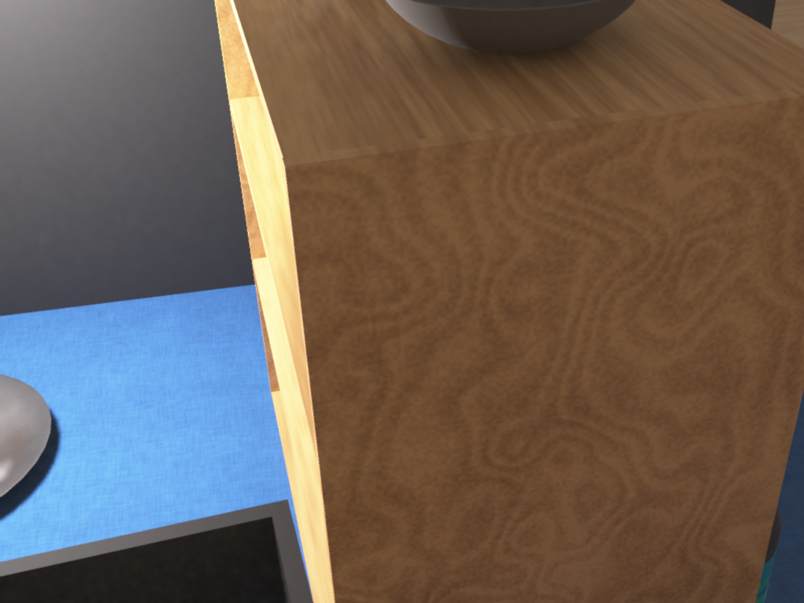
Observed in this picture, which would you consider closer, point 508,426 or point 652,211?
point 652,211

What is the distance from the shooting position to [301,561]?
66.9cm

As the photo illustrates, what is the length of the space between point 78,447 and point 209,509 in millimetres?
177

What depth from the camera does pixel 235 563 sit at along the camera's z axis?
72.0 cm

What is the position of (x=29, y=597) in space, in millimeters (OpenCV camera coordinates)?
(-254, 202, 686)

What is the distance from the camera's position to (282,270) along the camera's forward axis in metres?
0.650

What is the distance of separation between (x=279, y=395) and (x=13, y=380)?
0.292m

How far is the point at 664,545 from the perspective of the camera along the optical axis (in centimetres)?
56.9

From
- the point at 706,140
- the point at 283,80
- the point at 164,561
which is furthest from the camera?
the point at 164,561

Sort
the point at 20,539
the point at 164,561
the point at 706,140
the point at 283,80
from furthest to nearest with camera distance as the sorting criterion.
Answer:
the point at 20,539, the point at 164,561, the point at 283,80, the point at 706,140

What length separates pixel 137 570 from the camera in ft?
2.293

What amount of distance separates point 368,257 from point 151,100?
0.787 metres

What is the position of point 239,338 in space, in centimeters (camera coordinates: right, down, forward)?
(-19.2, 4.3, 118.7)

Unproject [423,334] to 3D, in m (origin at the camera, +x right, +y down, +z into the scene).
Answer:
(0.010, 0.015, 0.451)

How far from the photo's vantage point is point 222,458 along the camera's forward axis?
101.2cm

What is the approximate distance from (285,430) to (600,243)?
639 millimetres

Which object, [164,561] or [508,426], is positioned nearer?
[508,426]

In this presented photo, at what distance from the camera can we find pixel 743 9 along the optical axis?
1196mm

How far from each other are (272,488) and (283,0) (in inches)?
20.95

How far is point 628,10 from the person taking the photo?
1.764ft

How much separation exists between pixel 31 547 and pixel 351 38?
0.624 meters

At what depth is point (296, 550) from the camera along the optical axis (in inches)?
26.68

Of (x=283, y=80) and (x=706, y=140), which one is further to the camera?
(x=283, y=80)
